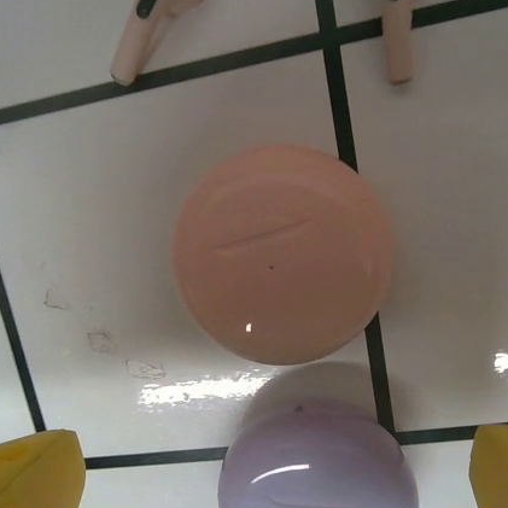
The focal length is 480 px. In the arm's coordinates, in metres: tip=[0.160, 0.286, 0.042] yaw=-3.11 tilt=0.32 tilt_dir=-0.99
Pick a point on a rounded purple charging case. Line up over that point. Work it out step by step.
Rounded purple charging case: pixel (317, 483)
Going straight down, the gripper lands at: (295, 384)
Offset right in the picture ≈ 0.006 m
Offset up in the picture ≈ -0.017 m
Picture right, in the arm's axes = (cos(yaw), sin(yaw)) = (cos(-3.11), sin(-3.11)) = (-1.000, -0.032)
Picture up, in the arm's axes = (-sin(yaw), cos(yaw)) = (0.032, -1.000)
Move = offset right × picture right + offset up × picture up = 0.006 × (-1.000, -0.032) + (-0.017) × (0.032, -1.000) = (-0.007, 0.017) m
New position = tip + move = (0.160, 0.286) + (-0.007, 0.017) = (0.153, 0.303) m
Distance to move = √((-0.007)² + 0.017²) = 0.018 m
Lined up before moving (within 0.02 m)? 0.018 < 0.02, so yes
